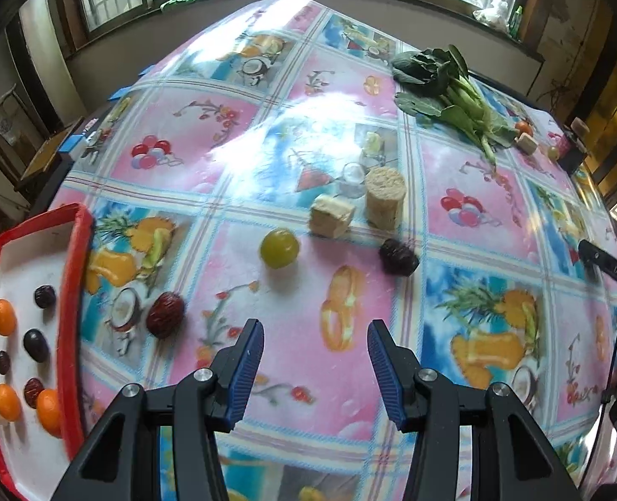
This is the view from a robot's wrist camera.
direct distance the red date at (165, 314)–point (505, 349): 0.227 metres.
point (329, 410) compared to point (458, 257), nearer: Point (329, 410).
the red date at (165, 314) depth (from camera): 0.133 metres.
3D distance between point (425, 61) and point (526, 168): 0.205 metres.
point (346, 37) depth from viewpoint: 0.306 metres.
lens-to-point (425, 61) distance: 0.274 metres.
